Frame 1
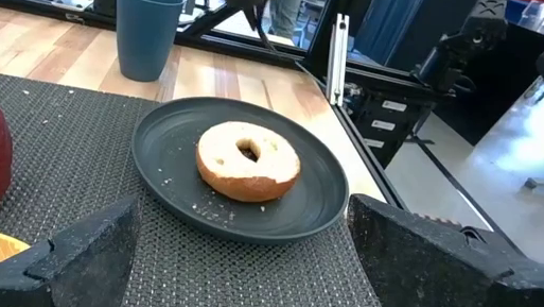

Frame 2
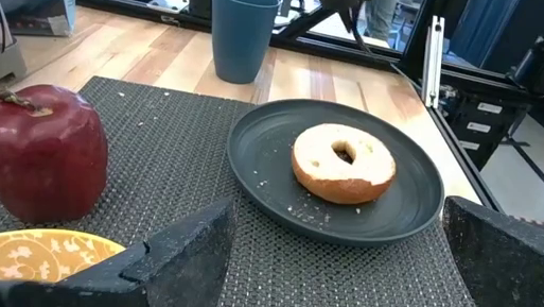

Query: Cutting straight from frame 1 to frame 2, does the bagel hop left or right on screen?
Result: Right.
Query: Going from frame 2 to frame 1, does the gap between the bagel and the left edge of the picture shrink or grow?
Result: Shrink.
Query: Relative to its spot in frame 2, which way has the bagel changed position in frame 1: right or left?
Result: Left.
